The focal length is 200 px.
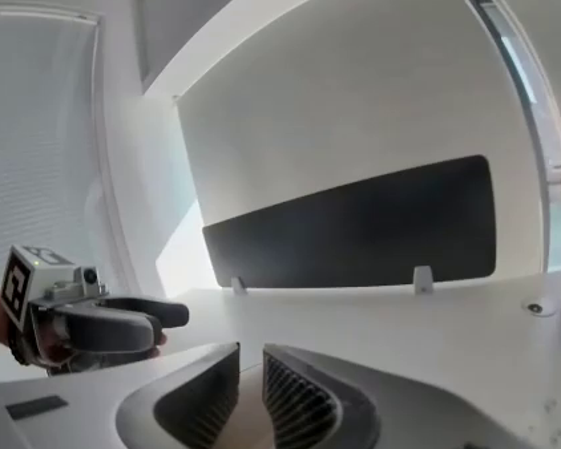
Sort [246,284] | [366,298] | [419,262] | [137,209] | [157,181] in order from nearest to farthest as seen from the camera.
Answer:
1. [419,262]
2. [366,298]
3. [246,284]
4. [137,209]
5. [157,181]

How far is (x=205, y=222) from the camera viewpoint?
90.5 cm

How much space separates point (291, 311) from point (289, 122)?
582 mm

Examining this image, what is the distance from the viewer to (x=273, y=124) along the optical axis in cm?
67.2

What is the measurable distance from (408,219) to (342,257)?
0.537ft

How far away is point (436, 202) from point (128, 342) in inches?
19.16

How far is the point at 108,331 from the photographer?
0.098 m

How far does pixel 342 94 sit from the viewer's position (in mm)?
554

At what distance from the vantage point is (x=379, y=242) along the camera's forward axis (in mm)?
410

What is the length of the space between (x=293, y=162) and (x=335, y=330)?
0.517m

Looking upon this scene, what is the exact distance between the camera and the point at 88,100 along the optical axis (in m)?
0.553

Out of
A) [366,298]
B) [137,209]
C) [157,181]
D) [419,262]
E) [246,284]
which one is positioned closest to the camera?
[419,262]

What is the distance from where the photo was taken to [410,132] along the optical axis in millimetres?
490

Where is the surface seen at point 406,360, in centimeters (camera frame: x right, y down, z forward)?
(18.2, 18.5, 22.5)

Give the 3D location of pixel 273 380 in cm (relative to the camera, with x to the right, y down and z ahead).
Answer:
(-0.2, 8.4, 9.0)

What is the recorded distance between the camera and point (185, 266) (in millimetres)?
828

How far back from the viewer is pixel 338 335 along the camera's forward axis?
0.327 m

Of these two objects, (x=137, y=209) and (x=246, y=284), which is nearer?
(x=246, y=284)

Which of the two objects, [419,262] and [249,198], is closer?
[419,262]

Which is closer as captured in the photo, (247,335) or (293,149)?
(247,335)

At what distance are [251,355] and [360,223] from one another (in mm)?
342

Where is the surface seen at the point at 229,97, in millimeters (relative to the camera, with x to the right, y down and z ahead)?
(-196, -524, 738)

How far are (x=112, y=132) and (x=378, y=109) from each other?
97.3 centimetres
